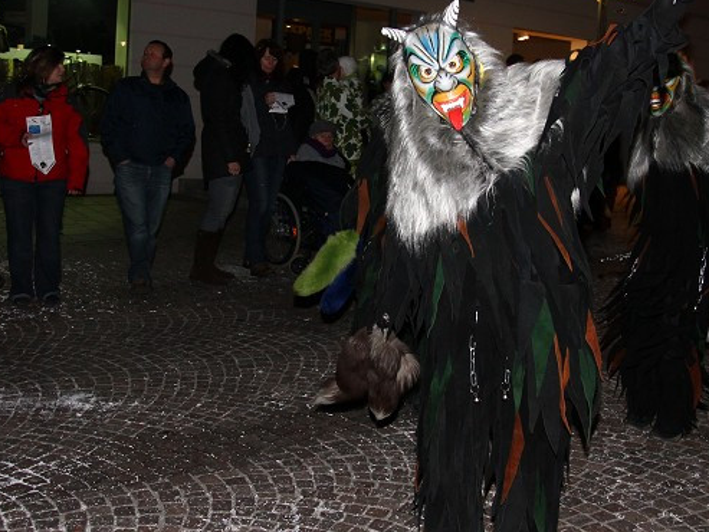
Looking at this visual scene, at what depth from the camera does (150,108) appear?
24.8 ft

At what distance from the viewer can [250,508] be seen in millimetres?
3918

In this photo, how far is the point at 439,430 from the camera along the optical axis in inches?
131

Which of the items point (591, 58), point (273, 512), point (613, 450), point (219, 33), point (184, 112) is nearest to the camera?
point (591, 58)

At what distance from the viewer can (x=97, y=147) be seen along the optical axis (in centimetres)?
1308

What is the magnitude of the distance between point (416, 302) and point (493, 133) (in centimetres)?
67

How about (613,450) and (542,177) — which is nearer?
(542,177)

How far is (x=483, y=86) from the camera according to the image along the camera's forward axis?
128 inches

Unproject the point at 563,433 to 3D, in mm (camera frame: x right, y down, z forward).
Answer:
(690, 553, 3218)

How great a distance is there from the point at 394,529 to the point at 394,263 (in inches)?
43.7

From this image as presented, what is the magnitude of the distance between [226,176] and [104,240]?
2.46 meters

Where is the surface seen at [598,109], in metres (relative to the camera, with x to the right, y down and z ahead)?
(0.78, -0.50, 3.08)

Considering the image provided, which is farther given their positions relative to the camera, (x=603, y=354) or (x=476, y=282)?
(x=603, y=354)

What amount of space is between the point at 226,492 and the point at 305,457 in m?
0.51

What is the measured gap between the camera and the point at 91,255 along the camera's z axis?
30.1 ft

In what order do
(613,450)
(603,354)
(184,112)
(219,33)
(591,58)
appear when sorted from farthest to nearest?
1. (219,33)
2. (184,112)
3. (603,354)
4. (613,450)
5. (591,58)

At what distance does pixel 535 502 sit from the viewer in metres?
3.27

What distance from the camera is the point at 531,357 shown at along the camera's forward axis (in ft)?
10.3

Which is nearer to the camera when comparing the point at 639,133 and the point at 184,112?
the point at 639,133

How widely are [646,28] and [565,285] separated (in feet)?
2.80

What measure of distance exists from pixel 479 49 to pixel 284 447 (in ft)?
7.20

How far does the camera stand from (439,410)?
3.31m

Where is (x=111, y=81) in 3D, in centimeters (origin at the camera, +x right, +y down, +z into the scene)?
(-328, -250, 1327)
